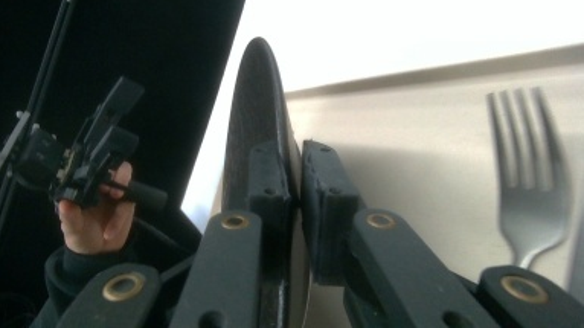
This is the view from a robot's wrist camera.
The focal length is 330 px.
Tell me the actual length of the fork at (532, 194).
7.1 cm
